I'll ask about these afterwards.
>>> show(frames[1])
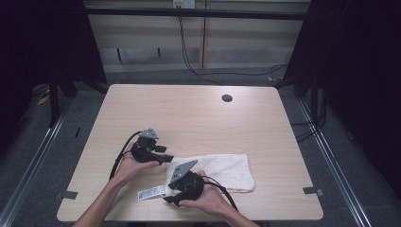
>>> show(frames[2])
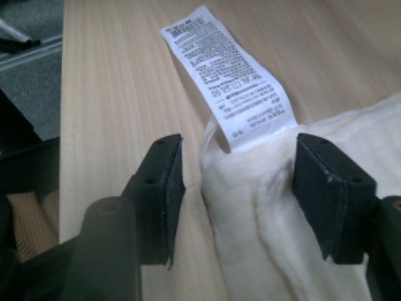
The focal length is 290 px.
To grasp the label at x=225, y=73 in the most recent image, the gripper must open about 0.03 metres.
